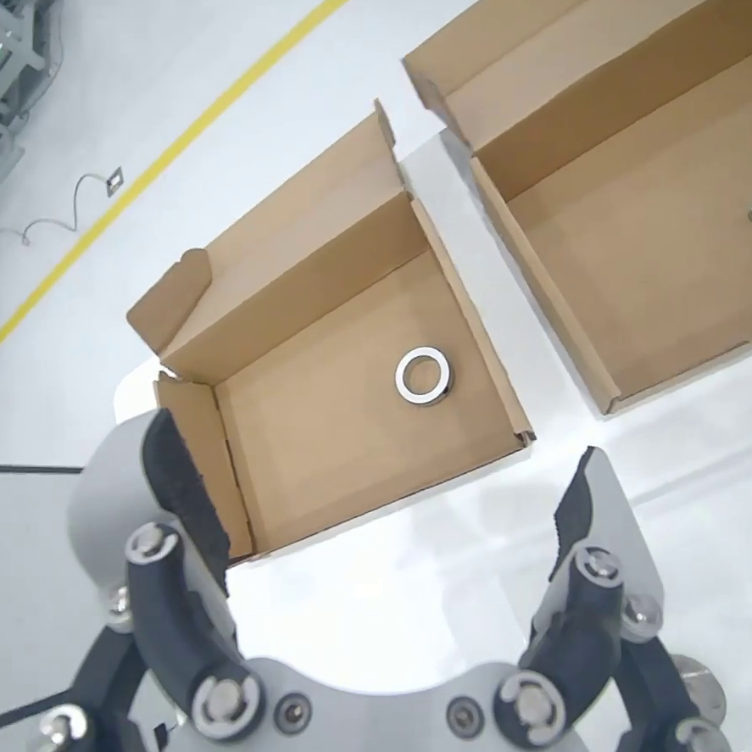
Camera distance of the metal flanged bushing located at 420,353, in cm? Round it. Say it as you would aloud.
thirty-six centimetres
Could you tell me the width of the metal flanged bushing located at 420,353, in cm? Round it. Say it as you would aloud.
five centimetres
